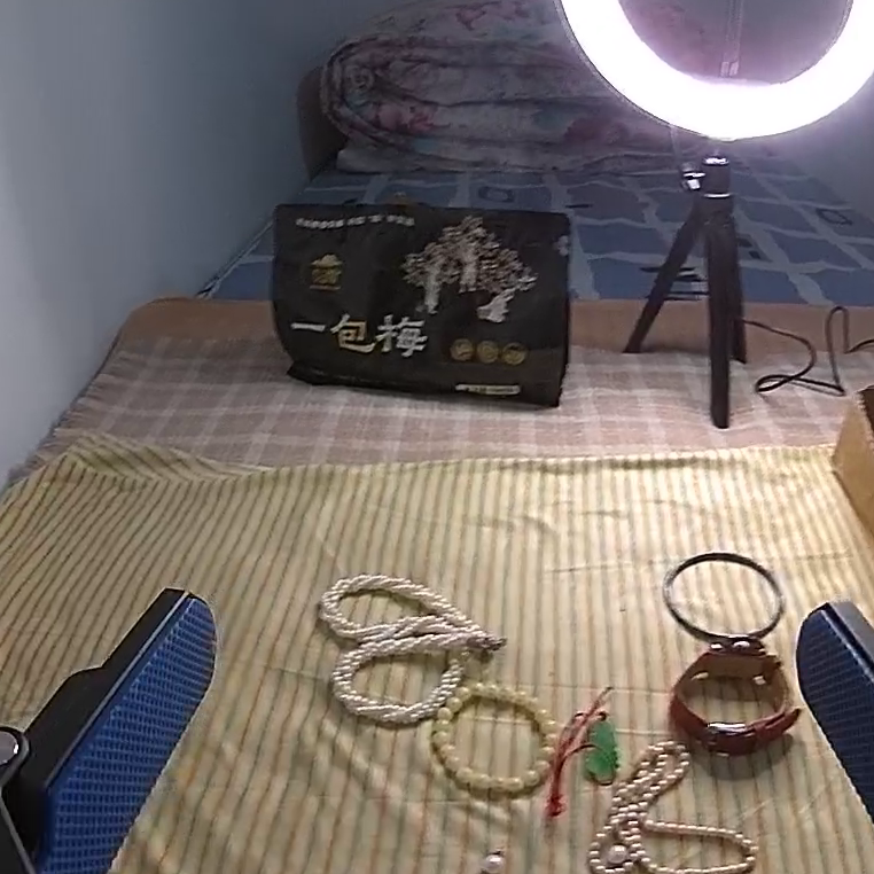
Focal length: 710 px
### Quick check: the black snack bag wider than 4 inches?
Yes.

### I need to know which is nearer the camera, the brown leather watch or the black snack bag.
The brown leather watch.

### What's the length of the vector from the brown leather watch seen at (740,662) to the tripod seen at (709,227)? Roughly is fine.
13 inches.

